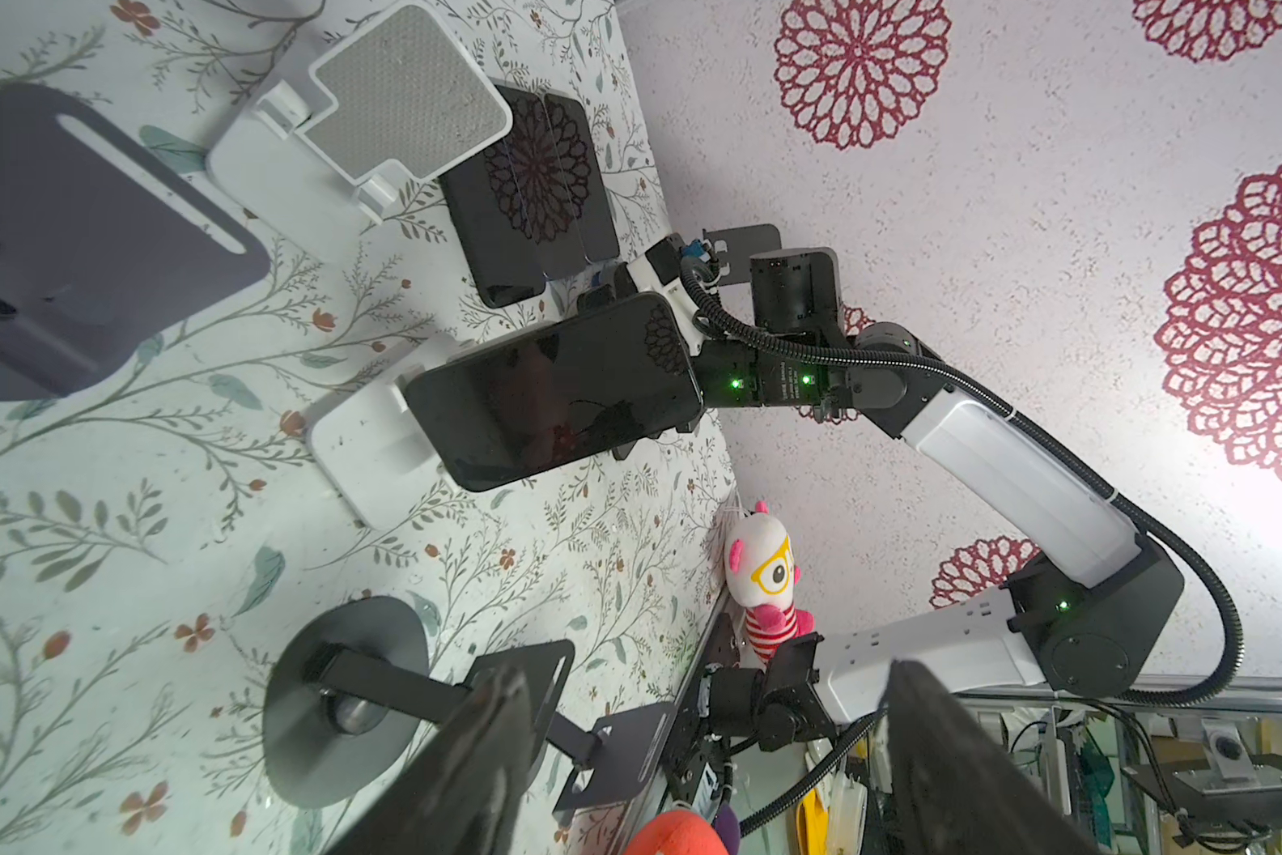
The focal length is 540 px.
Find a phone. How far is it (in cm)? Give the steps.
Pixel: (556, 396)
Edge pixels: (428, 439), (686, 352)
Size in pixels = √((686 − 428)² + (439 − 352)²) = 272 px
Physical size ≈ 14.5 cm
Depth = focal length × physical size ÷ size in pixels = 540 × 14.5 ÷ 272 = 28.8 cm
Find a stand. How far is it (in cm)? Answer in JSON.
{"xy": [362, 440], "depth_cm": 28.7}
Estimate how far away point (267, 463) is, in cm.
25.2
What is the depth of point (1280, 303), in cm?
61.4
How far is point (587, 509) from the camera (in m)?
0.467
